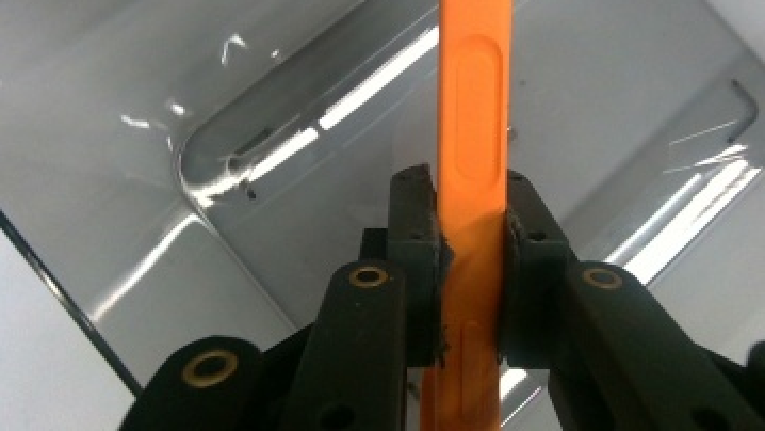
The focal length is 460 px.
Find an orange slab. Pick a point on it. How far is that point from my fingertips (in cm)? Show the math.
Where the fingertips would meet: pixel (454, 205), depth ≈ 11.4 cm
Orange slab: pixel (476, 99), depth ≈ 8.4 cm
Ahead = object depth - fingertip depth = 8.4 - 11.4 = -3.0 cm
Right of the fingertips ≈ 0.1 cm
Down from the fingertips ≈ -2.1 cm
Straight-line distance = √(ahead² + right² + down²) = √((-3.0)² + 0.1² + (-2.1)²) = 3.7 cm
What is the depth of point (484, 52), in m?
0.082
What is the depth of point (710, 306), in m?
0.189
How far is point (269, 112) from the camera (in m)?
0.185
